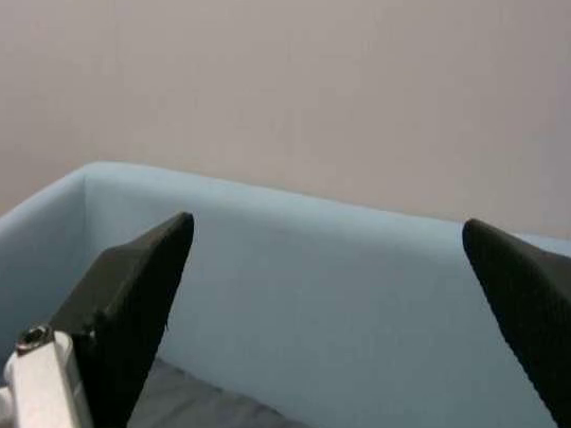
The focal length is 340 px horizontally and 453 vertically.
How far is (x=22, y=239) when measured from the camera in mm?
850

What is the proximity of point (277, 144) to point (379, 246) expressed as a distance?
0.308 meters

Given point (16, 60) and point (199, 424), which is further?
point (16, 60)

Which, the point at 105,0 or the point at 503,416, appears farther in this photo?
the point at 105,0

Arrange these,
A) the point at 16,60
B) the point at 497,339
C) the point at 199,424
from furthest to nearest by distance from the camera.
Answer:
1. the point at 16,60
2. the point at 199,424
3. the point at 497,339

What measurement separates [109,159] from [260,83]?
21.53 inches

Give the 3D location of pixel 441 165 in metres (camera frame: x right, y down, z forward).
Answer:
(0.307, -0.071, 0.663)

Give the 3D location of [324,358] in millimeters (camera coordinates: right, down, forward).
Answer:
(87, 237, 739)

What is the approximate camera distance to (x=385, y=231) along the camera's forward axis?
0.656m

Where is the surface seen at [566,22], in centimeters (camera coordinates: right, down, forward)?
(47.3, -24.1, 56.1)

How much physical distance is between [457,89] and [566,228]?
0.875ft

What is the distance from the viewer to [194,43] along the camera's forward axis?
0.868 meters

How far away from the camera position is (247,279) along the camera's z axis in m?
0.799

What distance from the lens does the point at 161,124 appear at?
3.139ft

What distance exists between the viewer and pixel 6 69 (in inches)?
47.61

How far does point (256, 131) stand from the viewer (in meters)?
0.834

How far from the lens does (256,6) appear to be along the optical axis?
0.792m

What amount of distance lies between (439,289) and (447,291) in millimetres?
15

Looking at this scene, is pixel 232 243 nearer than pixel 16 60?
Yes

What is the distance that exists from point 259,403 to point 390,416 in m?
0.318

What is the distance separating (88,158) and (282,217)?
0.726 meters

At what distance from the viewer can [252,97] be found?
82.5 cm

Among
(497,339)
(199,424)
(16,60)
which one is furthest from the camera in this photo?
(16,60)
